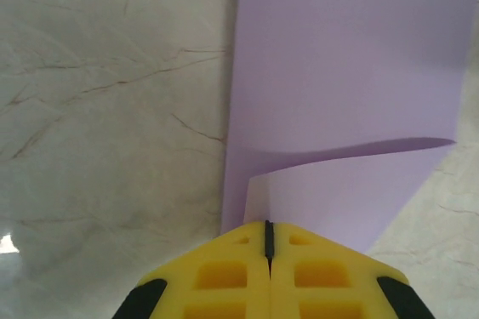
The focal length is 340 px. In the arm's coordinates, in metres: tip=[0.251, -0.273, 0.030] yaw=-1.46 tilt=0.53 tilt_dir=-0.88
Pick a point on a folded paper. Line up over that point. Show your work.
Folded paper: pixel (357, 38)
Going straight down, the gripper lands at: (251, 221)
Offset right in the image ≈ 0.038 m
Offset up in the image ≈ 0.057 m
Image right, in the arm's axes = (cos(yaw), sin(yaw)) = (cos(-1.46), sin(-1.46)) = (0.111, -0.994)
Image up, in the arm's axes = (-sin(yaw), cos(yaw)) = (0.994, 0.111)
Move = offset right × image right + offset up × image up = 0.038 × (0.111, -0.994) + 0.057 × (0.994, 0.111) = (0.061, -0.031) m
Goal = tip + move = (0.251, -0.273) + (0.061, -0.031) = (0.312, -0.304) m
Distance to move = √(0.061² + (-0.031)²) = 0.068 m
Already lined up (within 0.02 m)? 0.068 ≥ 0.02, so no
